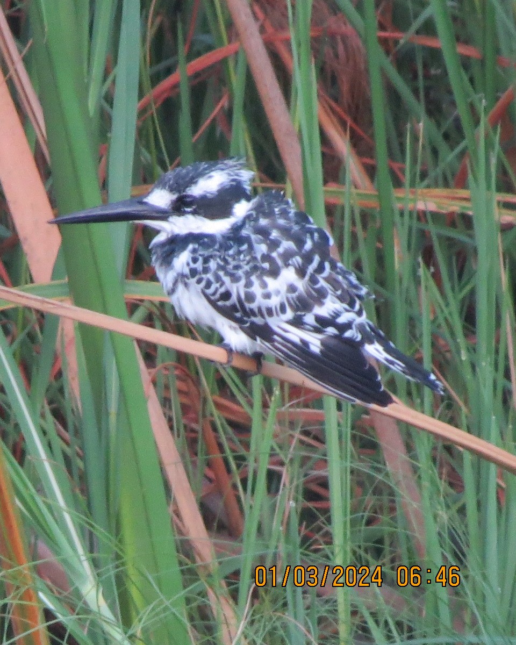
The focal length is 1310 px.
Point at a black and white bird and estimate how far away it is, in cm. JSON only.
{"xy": [262, 278], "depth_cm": 68.9}
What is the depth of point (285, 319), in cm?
68.1
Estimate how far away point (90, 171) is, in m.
0.58
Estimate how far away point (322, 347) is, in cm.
66.1
